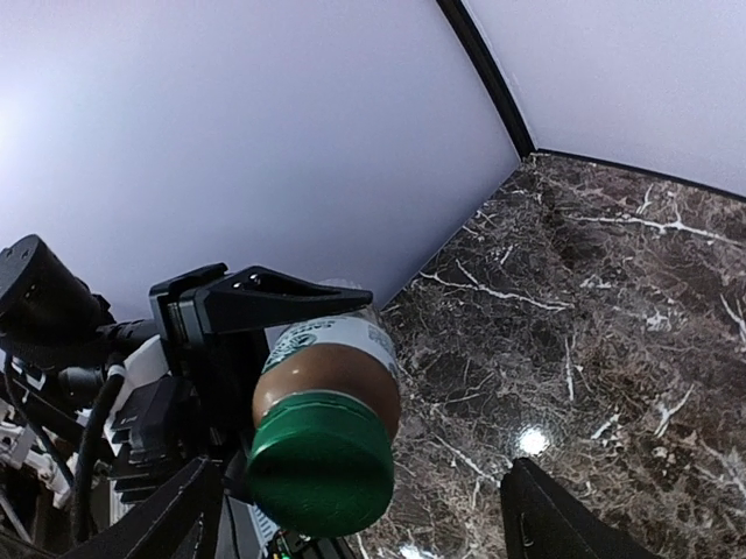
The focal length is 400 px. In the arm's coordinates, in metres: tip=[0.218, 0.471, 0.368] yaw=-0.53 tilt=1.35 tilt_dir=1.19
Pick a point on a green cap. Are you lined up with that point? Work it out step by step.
Green cap: at (322, 466)
Where the gripper would land if lowered vertically: (363, 482)
Offset right in the image ≈ -0.008 m
Offset up in the image ≈ 0.004 m
Image right, in the arm's axes = (cos(yaw), sin(yaw)) = (cos(-0.53), sin(-0.53)) = (0.863, -0.506)
Image up, in the arm's axes = (-sin(yaw), cos(yaw)) = (0.506, 0.863)
Move = offset right · image right + offset up · image up = -0.008 · (0.863, -0.506) + 0.004 · (0.506, 0.863) = (-0.005, 0.008) m
Target = tip + move = (0.218, 0.471) + (-0.005, 0.008) = (0.213, 0.479) m
Length of the move = √((-0.005)² + 0.008²) = 0.009 m
Lined up (within 0.02 m)? 0.009 < 0.02, so yes
